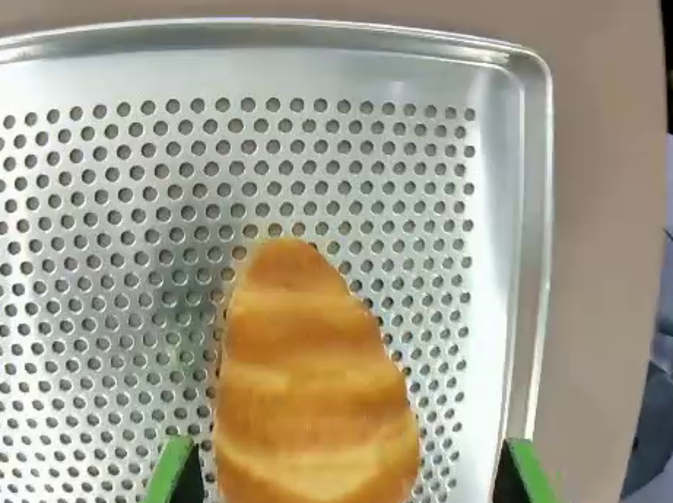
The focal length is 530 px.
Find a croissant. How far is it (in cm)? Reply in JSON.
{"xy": [314, 424], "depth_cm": 14.6}
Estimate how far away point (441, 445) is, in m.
0.214
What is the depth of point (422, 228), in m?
0.189
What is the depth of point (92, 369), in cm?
16.8
